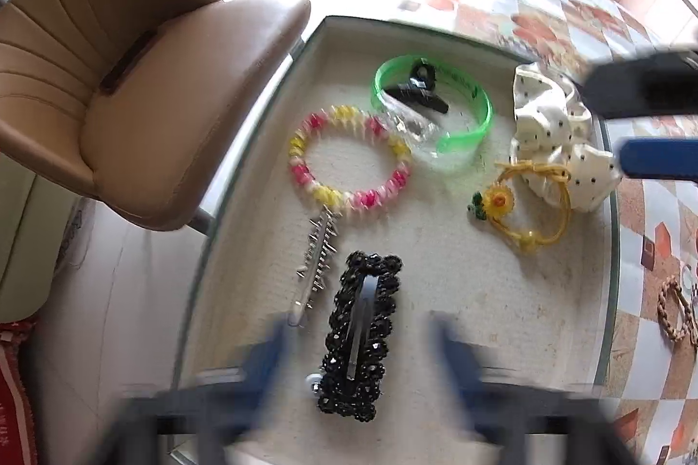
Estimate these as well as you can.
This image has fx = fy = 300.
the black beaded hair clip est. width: 2.5 centimeters.
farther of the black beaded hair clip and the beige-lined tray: The beige-lined tray.
